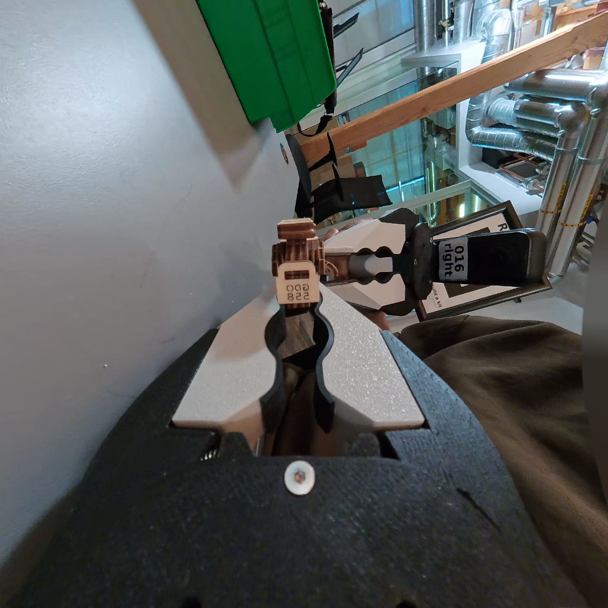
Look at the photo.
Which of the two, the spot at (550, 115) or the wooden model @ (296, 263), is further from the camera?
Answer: The spot at (550, 115) is deeper.
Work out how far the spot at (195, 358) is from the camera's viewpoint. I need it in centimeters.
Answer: Approximately 8.2 cm.
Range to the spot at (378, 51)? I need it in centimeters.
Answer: 492.7 cm.
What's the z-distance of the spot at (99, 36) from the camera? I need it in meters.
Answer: About 0.116 m from the camera.
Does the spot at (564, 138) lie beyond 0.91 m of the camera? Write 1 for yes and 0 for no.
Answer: 1
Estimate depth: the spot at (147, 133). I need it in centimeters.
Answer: Somewhere near 13.1 cm.
